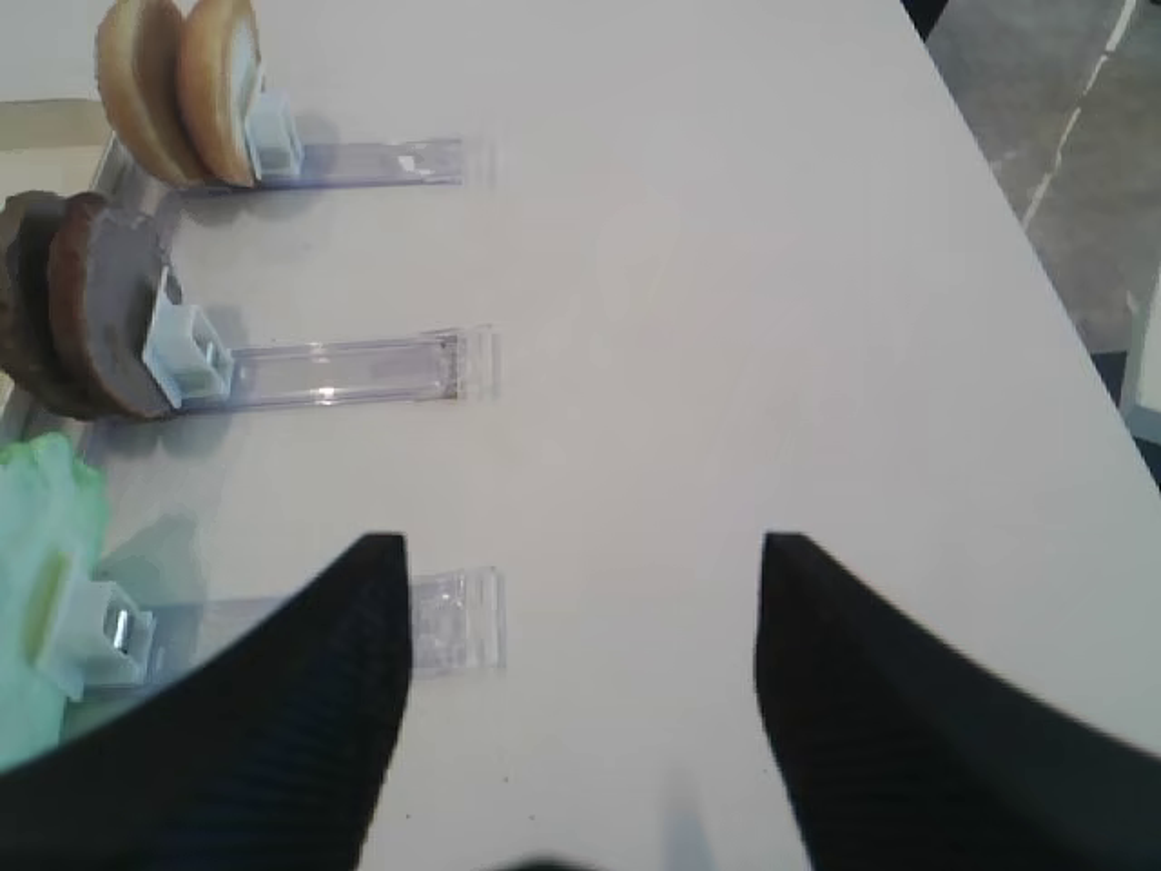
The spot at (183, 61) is 3.1 inches above the tabletop.
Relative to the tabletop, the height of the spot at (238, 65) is 2.8 inches.
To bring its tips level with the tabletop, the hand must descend 8.0 inches.
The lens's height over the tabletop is 12.5 inches.
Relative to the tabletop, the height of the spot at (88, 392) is 2.0 inches.
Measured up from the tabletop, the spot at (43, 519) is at 2.6 inches.
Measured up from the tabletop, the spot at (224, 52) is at 3.3 inches.
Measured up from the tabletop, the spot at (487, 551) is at 0.0 inches.
